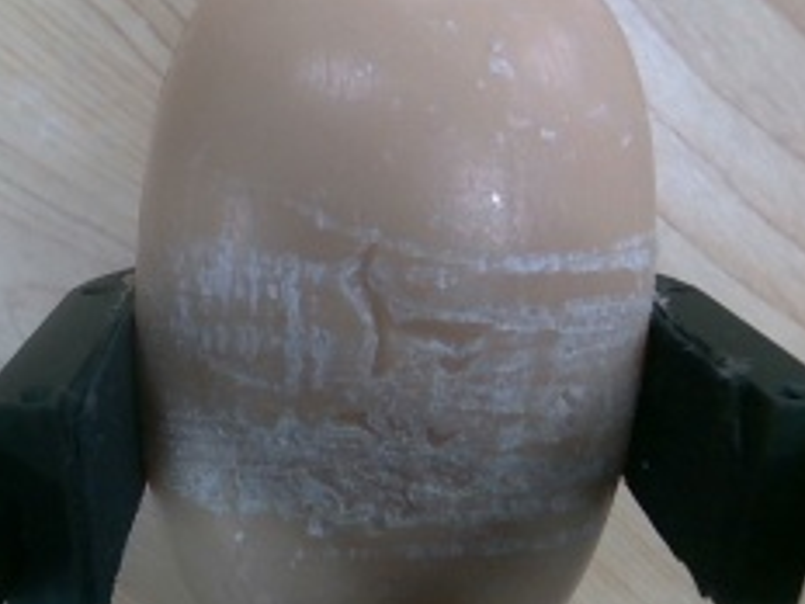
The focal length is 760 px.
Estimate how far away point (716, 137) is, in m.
0.122
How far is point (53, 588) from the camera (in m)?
0.071
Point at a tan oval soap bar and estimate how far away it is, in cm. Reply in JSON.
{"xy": [393, 244], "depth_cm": 6.6}
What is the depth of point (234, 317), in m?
0.071
